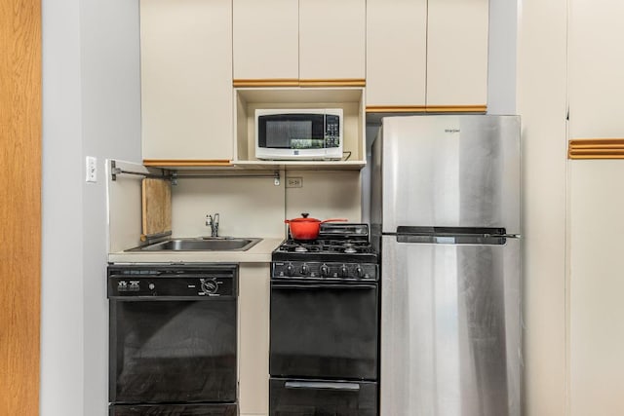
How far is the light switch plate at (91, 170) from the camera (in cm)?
151.4
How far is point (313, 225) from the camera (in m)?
1.949
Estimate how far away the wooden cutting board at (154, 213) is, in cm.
208.8
